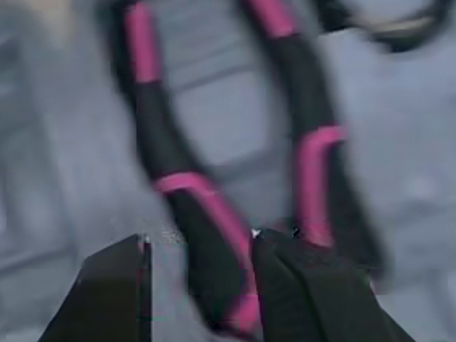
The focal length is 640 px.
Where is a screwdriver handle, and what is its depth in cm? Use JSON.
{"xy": [221, 279], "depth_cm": 15.7}
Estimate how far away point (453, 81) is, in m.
0.18
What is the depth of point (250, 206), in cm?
17.5
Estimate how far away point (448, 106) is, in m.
0.18
